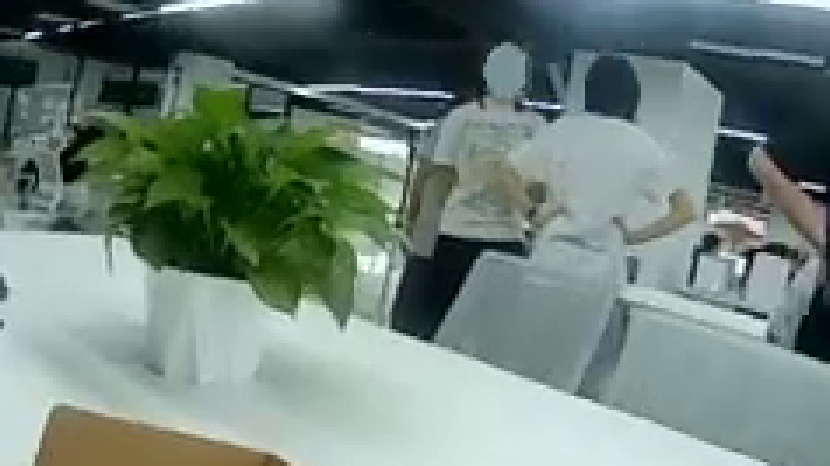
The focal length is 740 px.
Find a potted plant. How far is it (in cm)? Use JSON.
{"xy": [246, 211], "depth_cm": 77.3}
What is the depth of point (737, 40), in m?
4.32
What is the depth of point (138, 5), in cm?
498.0
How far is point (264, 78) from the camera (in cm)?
527.5
